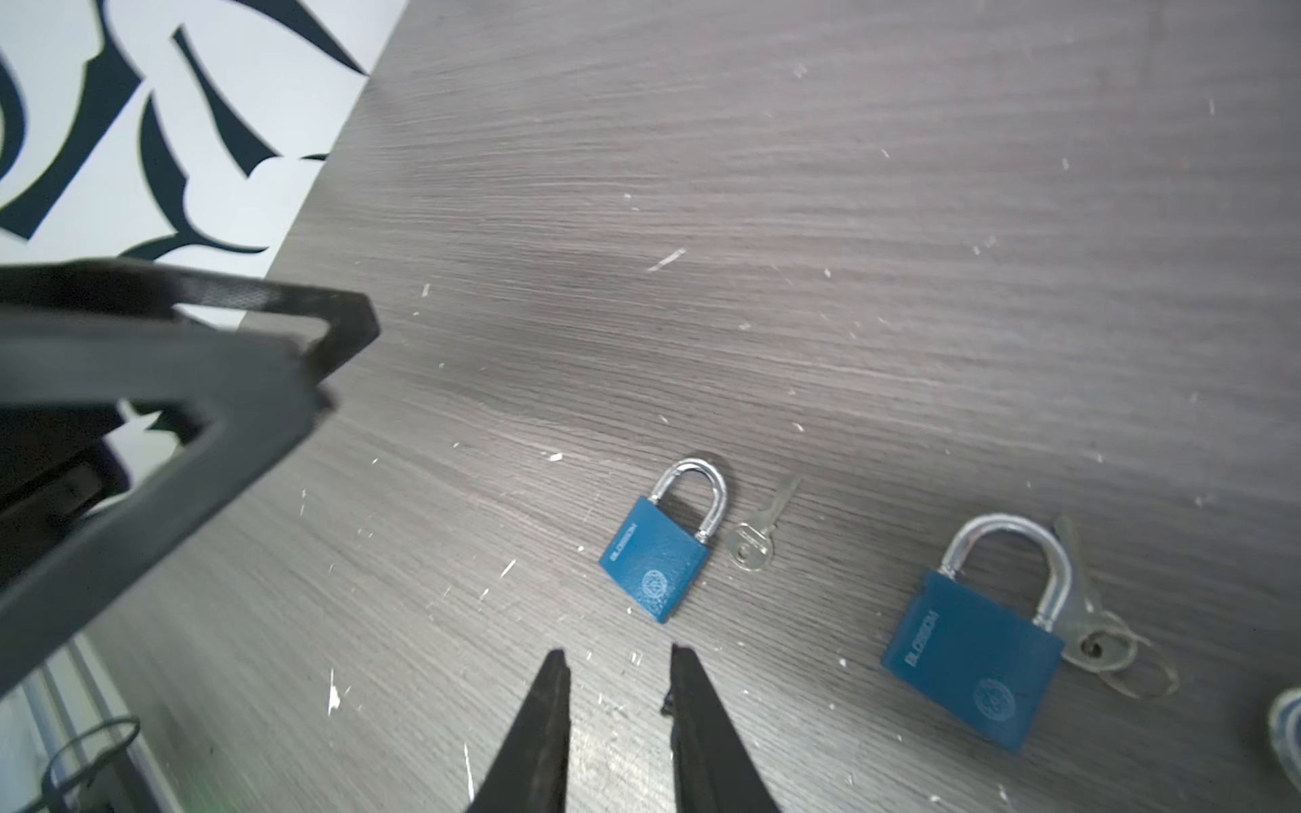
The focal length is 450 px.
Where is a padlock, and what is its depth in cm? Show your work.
Pixel: (973, 656)
Endpoints: (947, 709), (1043, 527)
Apparent size = sqrt((1043 - 947)^2 + (709 - 527)^2) = 206 px
Real size ≈ 6.2 cm
Distance from the camera = focal length * real size / apparent size = 450 * 6.2 / 206 = 13.5 cm
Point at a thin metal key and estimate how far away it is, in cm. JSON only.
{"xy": [747, 540], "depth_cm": 18.8}
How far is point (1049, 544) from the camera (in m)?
0.144
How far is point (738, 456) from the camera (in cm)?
20.2
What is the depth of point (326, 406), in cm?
8.1
